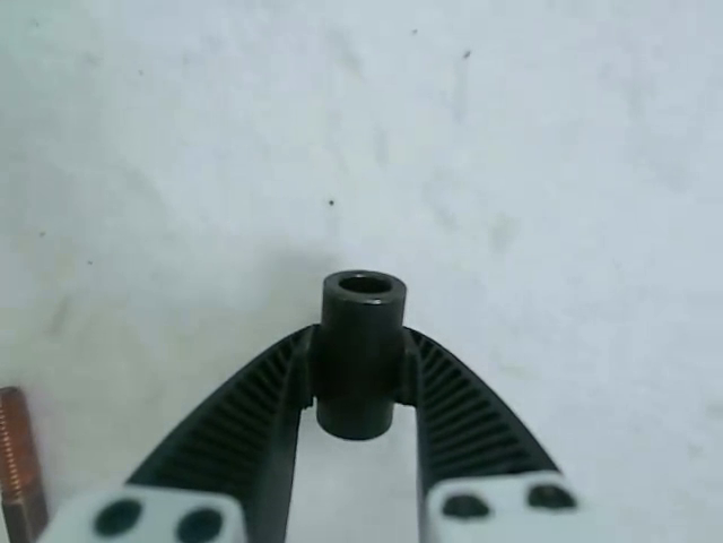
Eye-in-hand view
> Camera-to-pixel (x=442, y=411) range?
Pixel (x=442, y=411) sits about 9.8 cm away.
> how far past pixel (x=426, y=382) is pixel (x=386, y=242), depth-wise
3.1 cm behind.
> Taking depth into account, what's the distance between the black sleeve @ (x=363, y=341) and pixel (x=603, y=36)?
About 9.7 cm.
